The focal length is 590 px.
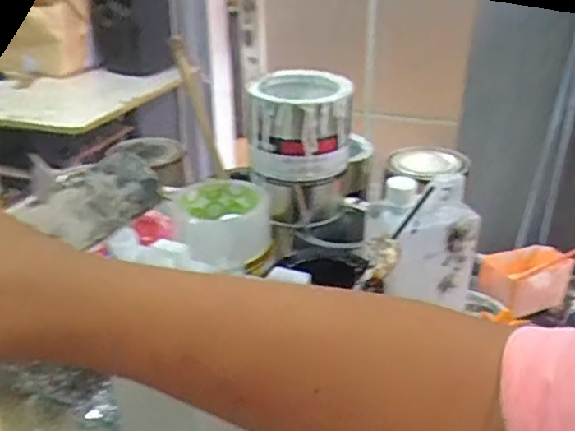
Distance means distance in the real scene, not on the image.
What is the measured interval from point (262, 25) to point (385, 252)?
166.2cm

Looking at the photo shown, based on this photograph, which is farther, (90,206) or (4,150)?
(4,150)

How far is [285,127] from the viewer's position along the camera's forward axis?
56.8 centimetres

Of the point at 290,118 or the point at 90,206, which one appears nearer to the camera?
the point at 90,206

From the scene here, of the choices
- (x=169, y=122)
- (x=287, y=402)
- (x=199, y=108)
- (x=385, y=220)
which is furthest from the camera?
(x=169, y=122)

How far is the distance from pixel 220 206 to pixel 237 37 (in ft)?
5.145

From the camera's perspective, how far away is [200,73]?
2007mm

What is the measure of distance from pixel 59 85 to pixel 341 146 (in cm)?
140.0

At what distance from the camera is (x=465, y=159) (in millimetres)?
750

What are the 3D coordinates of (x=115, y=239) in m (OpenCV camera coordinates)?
(-0.141, 0.020, 0.482)

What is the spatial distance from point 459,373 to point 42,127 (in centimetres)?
147.8

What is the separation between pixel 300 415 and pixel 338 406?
1.8 centimetres

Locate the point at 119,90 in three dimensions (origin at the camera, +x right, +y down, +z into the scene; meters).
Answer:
(-0.464, -0.346, 1.628)

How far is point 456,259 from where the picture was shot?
0.564 meters

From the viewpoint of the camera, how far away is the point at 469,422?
267 mm

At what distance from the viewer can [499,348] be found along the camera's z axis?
0.935ft

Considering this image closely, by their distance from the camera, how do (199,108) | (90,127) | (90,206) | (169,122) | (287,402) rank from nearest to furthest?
(287,402) → (90,206) → (199,108) → (90,127) → (169,122)

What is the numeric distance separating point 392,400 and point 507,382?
0.054 metres

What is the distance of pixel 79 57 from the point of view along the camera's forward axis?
194.9cm

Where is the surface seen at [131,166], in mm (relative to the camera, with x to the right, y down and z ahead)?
(-93, -29, 351)

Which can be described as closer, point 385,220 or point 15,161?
point 385,220

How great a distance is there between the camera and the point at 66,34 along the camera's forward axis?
6.120ft

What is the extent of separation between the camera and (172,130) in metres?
1.851
